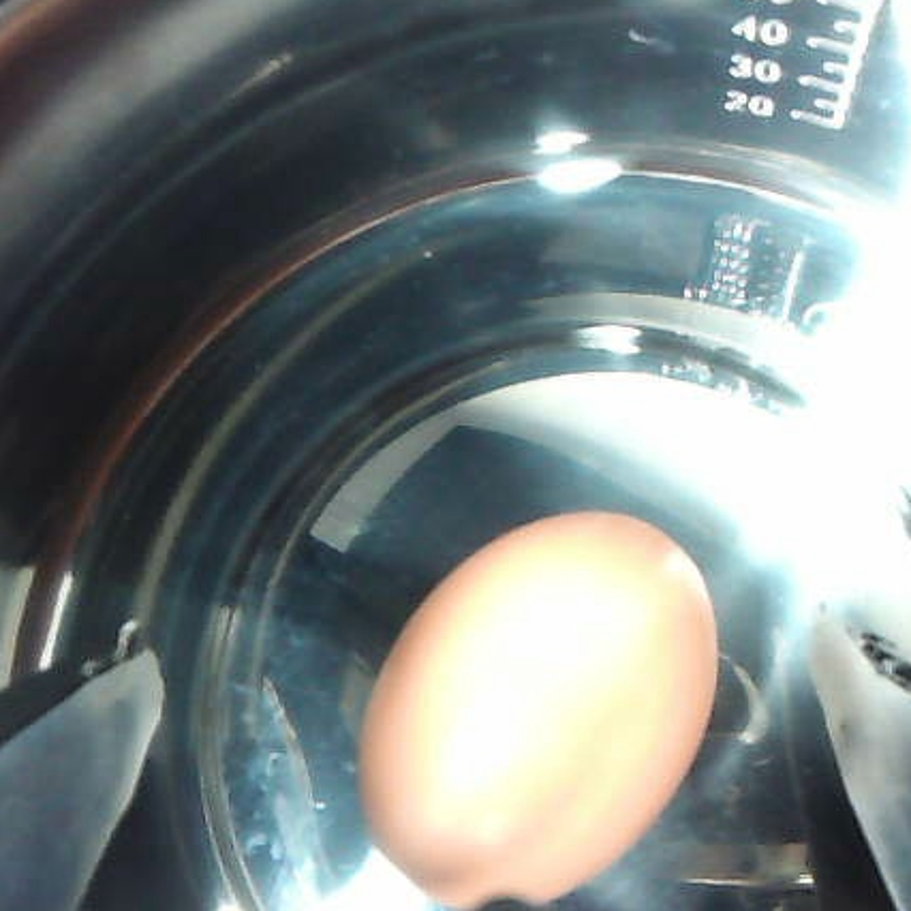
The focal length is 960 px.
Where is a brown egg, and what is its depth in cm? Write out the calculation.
Position in the image: (539, 713)
Opposite edges: (391, 858), (689, 560)
Apparent span = √((689 − 391)² + (858 − 560)²) = 421 px
Physical span ≈ 5.5 cm
Distance = focal length × physical span / apparent span = 960 × 5.5 / 421 = 12.5 cm
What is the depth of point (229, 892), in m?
0.185
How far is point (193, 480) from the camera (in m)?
0.188
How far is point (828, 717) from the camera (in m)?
0.130
